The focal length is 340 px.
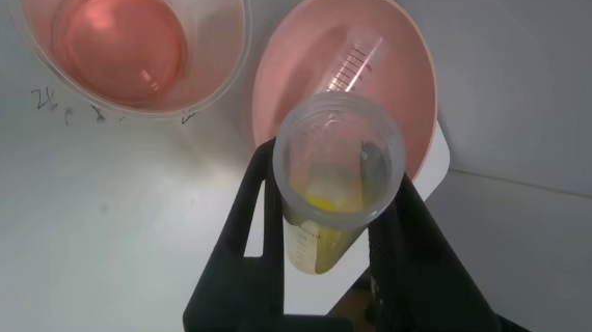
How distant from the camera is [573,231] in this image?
333 millimetres

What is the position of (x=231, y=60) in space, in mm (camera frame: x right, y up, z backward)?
(-47, 76, -242)

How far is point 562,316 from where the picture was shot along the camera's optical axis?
451 millimetres

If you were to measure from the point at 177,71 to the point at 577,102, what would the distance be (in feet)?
0.953

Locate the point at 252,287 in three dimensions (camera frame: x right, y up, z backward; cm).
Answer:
(-0.9, -2.7, -7.3)

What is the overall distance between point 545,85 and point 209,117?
0.841 feet

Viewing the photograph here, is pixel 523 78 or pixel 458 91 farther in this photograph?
pixel 458 91

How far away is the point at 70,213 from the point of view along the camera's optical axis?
207mm

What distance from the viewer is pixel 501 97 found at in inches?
11.53

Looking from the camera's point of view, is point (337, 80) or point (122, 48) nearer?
point (122, 48)

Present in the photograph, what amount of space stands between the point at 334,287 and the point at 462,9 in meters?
0.268

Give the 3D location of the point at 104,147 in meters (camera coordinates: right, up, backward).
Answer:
(-0.121, 0.011, -0.211)

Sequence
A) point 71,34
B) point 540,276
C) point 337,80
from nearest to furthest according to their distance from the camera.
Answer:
point 71,34 < point 337,80 < point 540,276

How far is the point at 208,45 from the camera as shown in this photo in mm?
232

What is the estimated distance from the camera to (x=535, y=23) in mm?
234

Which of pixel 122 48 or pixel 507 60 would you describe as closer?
pixel 122 48

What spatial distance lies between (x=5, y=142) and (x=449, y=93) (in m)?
0.352

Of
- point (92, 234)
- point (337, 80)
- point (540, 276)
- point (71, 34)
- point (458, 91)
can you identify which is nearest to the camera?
point (71, 34)

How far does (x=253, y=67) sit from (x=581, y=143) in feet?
0.872

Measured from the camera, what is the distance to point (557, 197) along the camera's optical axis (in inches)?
12.68

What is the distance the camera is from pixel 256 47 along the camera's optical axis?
249mm

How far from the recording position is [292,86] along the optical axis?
26.2cm

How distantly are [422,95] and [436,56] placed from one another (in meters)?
0.084
